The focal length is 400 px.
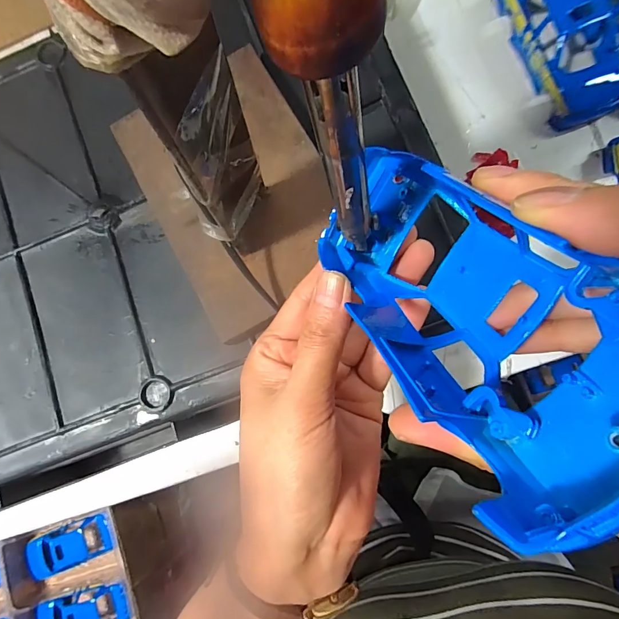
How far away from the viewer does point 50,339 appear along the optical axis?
0.247 m

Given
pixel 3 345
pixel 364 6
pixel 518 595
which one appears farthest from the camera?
pixel 3 345

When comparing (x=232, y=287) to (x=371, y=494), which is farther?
(x=232, y=287)

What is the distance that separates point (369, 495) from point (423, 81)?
0.331 m

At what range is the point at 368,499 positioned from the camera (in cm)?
16.7

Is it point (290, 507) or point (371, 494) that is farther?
point (371, 494)

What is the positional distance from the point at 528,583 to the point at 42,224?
36.9 cm

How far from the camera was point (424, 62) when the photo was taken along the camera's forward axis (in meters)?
0.343

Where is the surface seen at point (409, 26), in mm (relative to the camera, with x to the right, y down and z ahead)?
(84, -240, 345)

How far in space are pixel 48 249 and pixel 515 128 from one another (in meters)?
0.358

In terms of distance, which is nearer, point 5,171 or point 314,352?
point 314,352

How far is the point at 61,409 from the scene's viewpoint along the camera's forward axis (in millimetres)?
238

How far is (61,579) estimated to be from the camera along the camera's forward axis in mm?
505

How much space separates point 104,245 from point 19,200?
70mm

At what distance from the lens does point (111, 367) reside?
24.0 centimetres

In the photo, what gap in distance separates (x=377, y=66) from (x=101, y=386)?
0.258 metres

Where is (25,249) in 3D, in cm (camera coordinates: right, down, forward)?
(-18.7, -3.9, 25.6)

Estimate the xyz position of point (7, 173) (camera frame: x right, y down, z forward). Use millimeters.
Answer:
(-206, -92, 264)

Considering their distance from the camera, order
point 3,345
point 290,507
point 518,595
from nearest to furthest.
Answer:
point 290,507 → point 518,595 → point 3,345

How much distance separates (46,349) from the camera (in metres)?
0.246

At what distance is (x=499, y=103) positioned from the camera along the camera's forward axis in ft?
1.079

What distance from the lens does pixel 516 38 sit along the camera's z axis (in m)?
0.321

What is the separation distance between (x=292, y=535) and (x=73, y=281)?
8.10 inches
